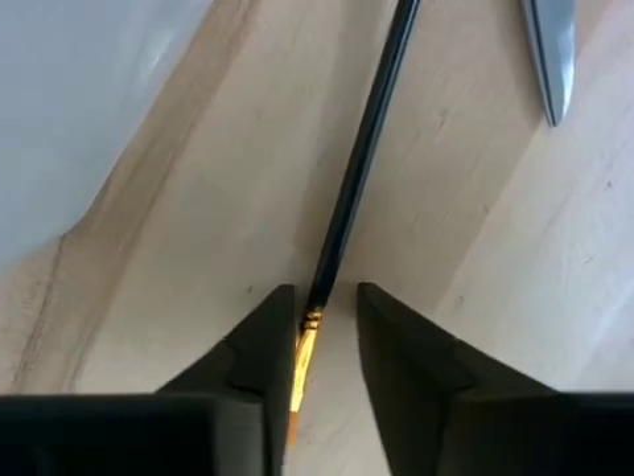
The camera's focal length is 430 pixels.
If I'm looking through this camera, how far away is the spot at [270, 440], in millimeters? Roughly 65 millimeters
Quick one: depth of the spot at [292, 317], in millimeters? Roughly 88 millimeters
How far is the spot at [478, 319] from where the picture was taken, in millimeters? Roughly 104 millimeters
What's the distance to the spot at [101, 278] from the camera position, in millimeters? Roughly 97 millimeters
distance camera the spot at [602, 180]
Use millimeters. Roughly 98 millimeters
